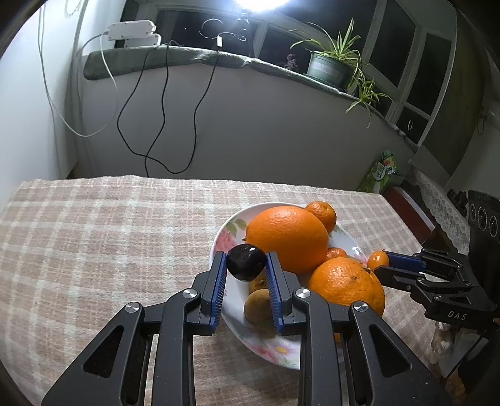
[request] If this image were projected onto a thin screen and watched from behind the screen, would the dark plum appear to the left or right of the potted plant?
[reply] Right
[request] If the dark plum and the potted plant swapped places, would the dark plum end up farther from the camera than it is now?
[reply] Yes
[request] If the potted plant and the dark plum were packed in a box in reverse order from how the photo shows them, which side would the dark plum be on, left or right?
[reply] Right
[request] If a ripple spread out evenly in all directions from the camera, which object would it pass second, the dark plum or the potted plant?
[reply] The potted plant
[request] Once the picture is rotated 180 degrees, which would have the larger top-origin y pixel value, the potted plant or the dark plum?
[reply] The potted plant
